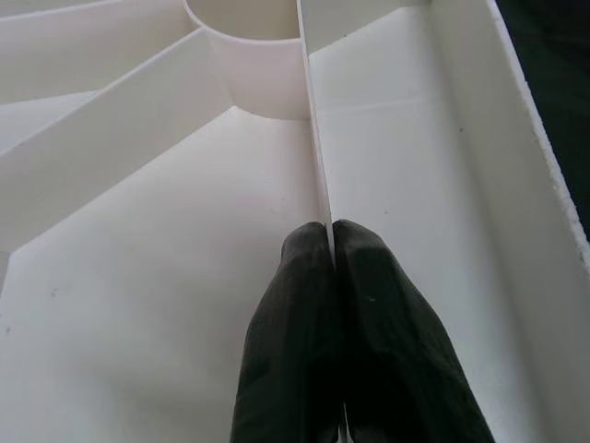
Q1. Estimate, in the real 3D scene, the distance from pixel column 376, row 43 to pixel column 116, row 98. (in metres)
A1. about 0.122 m

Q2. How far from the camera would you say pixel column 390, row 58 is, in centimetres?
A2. about 17.9 cm

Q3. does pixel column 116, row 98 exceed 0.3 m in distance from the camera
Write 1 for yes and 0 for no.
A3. 0

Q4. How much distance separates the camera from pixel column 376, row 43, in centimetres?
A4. about 18.3 cm

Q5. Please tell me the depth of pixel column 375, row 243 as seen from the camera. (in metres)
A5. about 0.078 m

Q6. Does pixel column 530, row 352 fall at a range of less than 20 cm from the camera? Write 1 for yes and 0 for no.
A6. 1

